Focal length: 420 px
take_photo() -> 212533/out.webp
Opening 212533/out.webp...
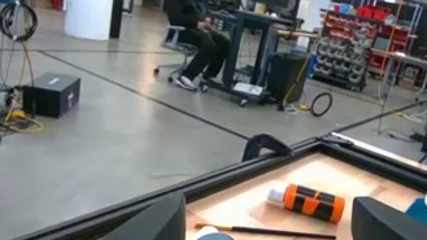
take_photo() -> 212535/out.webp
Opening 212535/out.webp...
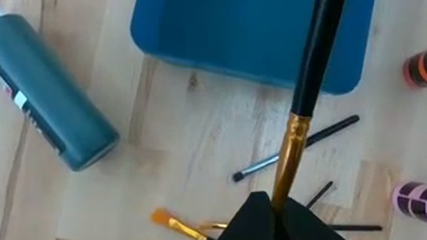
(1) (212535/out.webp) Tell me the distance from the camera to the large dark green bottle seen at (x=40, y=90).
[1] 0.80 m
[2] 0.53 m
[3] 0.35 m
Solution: 3
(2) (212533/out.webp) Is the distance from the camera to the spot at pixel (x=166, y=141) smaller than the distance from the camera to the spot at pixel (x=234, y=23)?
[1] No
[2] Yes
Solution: 2
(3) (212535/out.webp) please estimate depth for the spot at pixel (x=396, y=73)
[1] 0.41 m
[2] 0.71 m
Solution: 1
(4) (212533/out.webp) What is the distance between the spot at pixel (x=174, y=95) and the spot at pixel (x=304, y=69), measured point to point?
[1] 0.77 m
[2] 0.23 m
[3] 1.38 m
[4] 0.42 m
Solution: 3
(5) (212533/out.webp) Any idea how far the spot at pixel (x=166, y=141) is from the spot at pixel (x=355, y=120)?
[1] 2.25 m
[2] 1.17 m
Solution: 1
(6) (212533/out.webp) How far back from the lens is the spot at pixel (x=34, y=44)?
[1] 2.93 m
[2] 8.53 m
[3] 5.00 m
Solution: 3
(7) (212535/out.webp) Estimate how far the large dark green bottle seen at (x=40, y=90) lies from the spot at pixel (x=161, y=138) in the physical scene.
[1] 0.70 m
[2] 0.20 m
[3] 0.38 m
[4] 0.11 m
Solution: 4
